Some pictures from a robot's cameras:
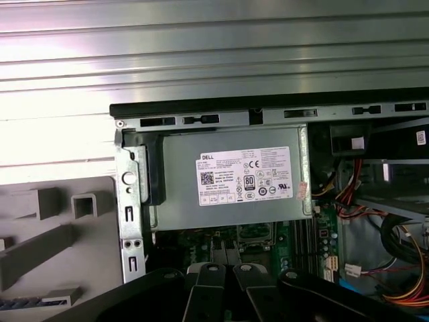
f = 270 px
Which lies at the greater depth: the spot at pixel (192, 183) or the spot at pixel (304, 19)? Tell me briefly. Farther: the spot at pixel (304, 19)
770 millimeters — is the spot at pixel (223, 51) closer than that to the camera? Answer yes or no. yes
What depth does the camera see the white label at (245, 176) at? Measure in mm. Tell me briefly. 217 millimeters, roughly.
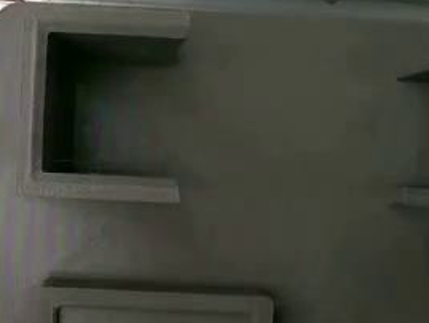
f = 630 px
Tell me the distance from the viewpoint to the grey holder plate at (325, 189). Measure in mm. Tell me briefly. Roughly 174 millimeters from the viewpoint.
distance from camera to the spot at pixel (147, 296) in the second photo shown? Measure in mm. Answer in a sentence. It's roughly 157 millimeters from the lens.
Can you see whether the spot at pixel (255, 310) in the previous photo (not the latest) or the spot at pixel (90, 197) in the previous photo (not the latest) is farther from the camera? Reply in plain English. Looks like the spot at pixel (90, 197) in the previous photo (not the latest).
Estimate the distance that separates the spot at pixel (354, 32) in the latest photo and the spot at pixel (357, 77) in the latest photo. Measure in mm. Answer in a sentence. My estimate is 12 millimeters.
